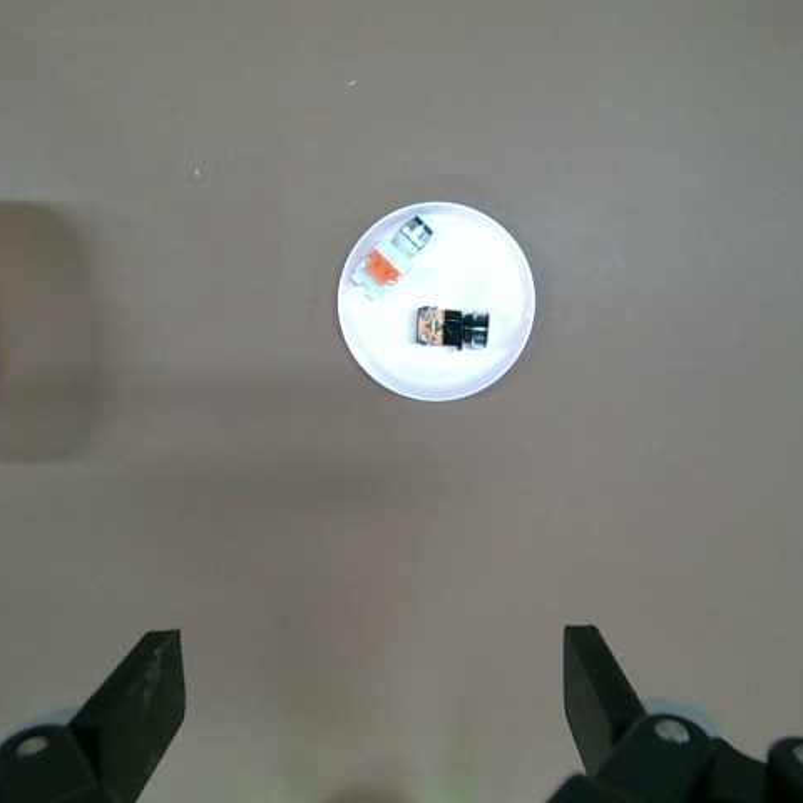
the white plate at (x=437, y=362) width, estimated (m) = 0.188
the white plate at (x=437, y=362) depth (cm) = 63.0
